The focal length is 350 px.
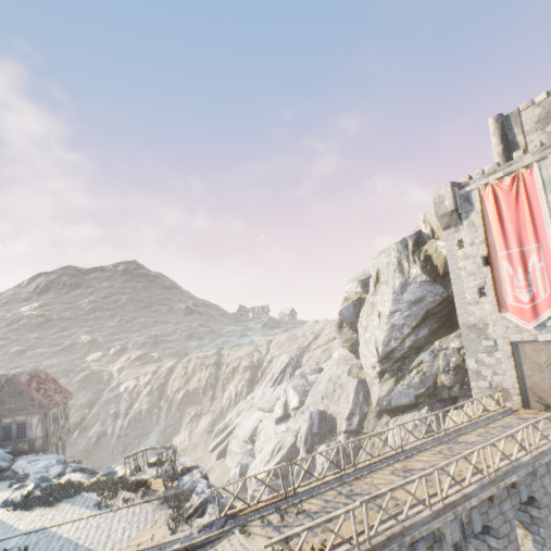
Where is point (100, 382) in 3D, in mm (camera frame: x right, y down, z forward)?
(-32189, 19991, 63107)

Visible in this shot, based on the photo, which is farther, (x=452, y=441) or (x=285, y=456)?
(x=285, y=456)

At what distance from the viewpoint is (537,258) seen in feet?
62.3

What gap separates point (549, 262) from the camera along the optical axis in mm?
18568

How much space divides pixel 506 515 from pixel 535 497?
6.71ft

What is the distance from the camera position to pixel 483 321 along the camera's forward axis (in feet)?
71.3

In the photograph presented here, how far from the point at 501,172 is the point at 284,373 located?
34.7 metres

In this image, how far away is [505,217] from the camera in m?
20.5

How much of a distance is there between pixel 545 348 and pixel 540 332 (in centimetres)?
95

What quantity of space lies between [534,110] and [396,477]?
25384 mm

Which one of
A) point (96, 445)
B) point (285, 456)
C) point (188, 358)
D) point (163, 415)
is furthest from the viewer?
point (188, 358)

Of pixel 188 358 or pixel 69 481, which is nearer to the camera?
pixel 69 481

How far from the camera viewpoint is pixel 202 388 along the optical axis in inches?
2313

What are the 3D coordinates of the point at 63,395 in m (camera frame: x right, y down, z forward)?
(-18.84, 10.82, 30.44)

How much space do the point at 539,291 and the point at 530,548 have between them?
12397 millimetres

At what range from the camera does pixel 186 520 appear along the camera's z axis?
38.9 ft

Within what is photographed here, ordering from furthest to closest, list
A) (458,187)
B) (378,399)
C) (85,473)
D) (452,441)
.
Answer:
(378,399) > (458,187) > (85,473) > (452,441)

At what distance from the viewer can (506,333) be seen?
2046 centimetres

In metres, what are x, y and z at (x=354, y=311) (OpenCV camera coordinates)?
(8.44, 4.03, 36.55)

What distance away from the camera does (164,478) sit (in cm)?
1474

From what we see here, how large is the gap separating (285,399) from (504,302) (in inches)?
1046

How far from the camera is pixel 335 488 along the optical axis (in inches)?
506

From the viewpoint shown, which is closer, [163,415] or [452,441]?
[452,441]
